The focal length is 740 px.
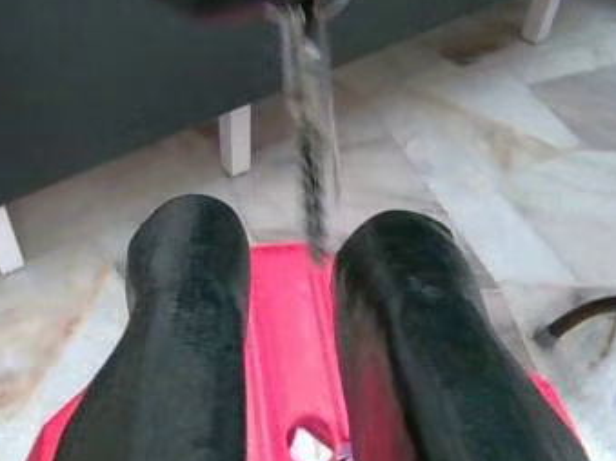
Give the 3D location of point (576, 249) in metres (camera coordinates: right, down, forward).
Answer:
(0.411, 0.028, 1.174)

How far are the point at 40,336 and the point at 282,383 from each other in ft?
2.124

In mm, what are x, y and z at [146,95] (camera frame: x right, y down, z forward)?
(-197, -165, 879)

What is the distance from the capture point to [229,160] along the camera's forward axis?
1192 millimetres

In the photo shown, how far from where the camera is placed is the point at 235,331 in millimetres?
86

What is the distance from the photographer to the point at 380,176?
4.116 ft

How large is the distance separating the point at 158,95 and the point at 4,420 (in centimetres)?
46.1

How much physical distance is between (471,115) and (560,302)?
0.440 m

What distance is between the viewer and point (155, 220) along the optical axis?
105 millimetres

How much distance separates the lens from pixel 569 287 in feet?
3.665

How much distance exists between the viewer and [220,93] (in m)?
0.955

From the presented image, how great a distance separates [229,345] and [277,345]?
16.39 inches

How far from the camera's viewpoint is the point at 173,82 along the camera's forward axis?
0.894 m

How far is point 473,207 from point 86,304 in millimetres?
628

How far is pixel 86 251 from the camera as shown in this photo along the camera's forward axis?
1119mm

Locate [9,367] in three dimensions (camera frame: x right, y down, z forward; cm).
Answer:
(-40.4, 18.6, 96.9)

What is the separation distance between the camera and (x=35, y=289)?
106.0 cm
